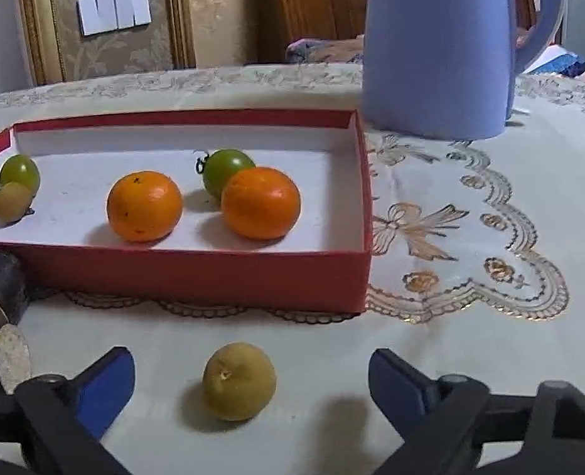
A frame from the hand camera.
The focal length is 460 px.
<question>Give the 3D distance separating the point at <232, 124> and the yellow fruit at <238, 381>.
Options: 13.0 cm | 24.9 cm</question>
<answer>24.9 cm</answer>
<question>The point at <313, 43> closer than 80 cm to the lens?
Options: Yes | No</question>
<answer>No</answer>
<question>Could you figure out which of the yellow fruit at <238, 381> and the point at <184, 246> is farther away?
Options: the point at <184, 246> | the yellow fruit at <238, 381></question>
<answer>the point at <184, 246></answer>
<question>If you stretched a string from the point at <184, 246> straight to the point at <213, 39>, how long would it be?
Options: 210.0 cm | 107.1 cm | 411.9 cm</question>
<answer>107.1 cm</answer>
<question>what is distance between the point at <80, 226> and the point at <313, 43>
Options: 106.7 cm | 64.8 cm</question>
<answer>106.7 cm</answer>
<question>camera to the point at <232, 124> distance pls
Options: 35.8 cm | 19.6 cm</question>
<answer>35.8 cm</answer>
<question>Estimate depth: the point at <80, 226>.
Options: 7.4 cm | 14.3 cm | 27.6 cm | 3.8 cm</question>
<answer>27.6 cm</answer>
